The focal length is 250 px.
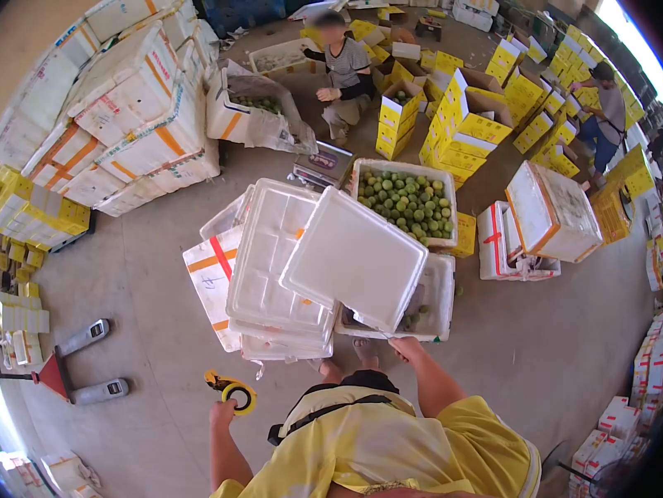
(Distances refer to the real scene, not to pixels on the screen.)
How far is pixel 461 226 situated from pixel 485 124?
0.67 meters

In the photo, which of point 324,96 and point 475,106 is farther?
point 324,96

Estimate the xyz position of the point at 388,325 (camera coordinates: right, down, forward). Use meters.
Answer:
(0.262, 0.348, 1.107)

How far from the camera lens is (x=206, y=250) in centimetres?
112.4

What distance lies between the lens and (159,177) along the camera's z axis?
1.23 m

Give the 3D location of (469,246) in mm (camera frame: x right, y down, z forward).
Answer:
(799, -10, 1312)

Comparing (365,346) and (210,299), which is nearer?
(210,299)

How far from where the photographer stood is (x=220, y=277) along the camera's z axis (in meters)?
1.13

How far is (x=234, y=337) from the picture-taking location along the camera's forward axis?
1.11 metres

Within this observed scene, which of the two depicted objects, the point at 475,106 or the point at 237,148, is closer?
the point at 475,106

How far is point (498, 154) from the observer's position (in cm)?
183.2

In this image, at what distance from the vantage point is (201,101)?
1230mm

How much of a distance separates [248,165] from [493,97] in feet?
5.07

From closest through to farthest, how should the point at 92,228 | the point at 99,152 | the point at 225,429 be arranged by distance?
the point at 225,429 < the point at 99,152 < the point at 92,228

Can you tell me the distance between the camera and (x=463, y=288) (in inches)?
53.86

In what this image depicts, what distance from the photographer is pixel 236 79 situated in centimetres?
125.9

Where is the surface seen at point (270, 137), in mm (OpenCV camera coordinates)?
(-365, -682, 1414)

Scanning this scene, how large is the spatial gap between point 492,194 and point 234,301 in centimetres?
207.5

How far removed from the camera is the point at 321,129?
4.973 ft

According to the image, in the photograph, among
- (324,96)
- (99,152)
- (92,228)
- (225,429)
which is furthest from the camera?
(92,228)

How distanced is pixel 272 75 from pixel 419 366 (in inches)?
76.78

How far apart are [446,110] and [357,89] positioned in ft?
2.60

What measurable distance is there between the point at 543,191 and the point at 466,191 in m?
0.82
